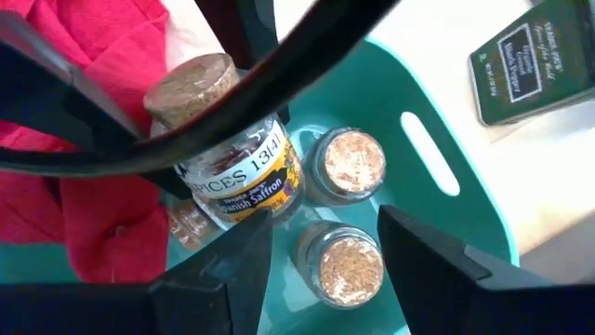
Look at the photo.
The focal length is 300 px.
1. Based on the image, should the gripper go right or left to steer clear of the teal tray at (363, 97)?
Left
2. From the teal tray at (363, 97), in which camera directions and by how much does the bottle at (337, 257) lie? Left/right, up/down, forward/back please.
Left 1.8 centimeters, then down 8.0 centimeters, then back 2.8 centimeters
